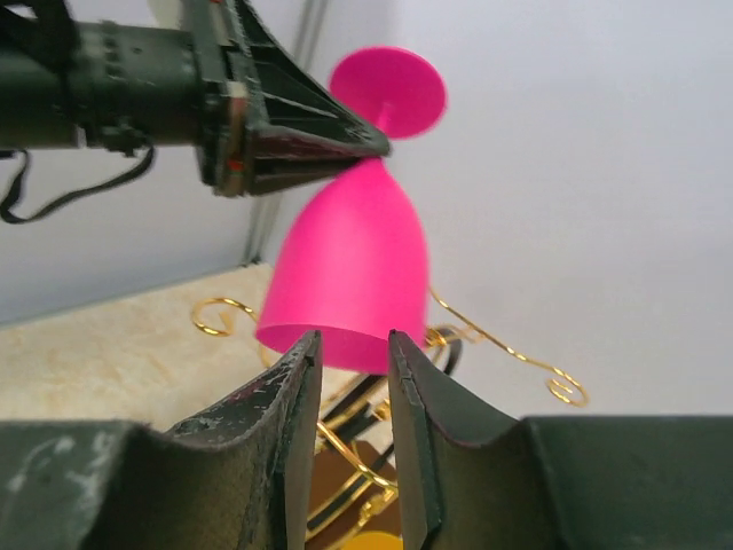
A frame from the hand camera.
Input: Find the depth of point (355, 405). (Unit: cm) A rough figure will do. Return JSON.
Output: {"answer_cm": 30}
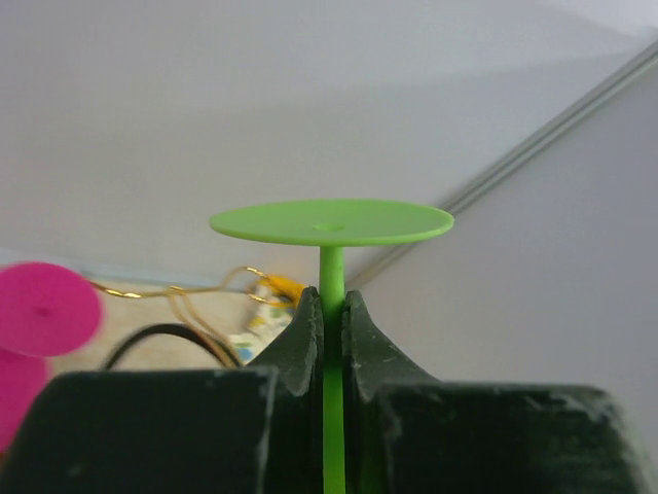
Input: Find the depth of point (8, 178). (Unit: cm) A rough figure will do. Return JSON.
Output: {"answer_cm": 45}
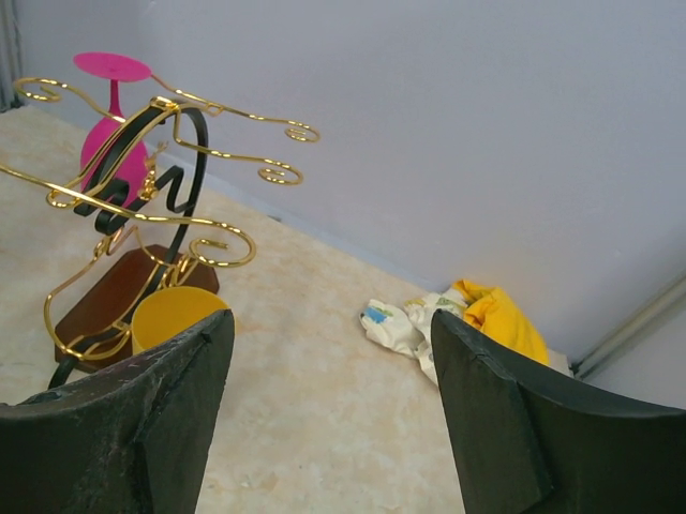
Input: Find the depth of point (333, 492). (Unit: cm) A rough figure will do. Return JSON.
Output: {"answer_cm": 46}
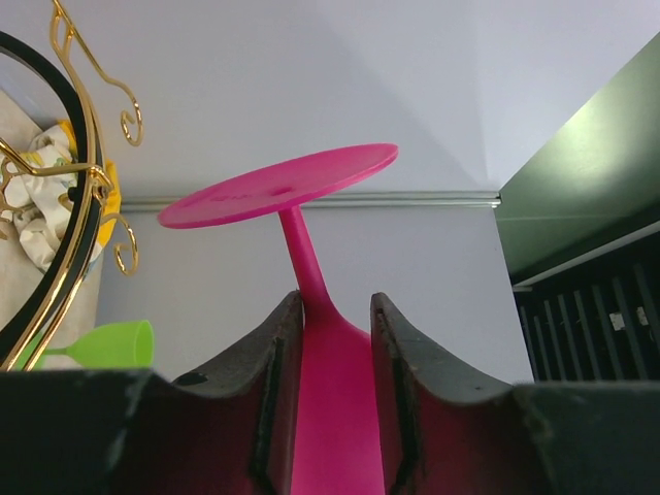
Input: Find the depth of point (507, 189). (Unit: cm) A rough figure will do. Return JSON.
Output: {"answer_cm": 142}
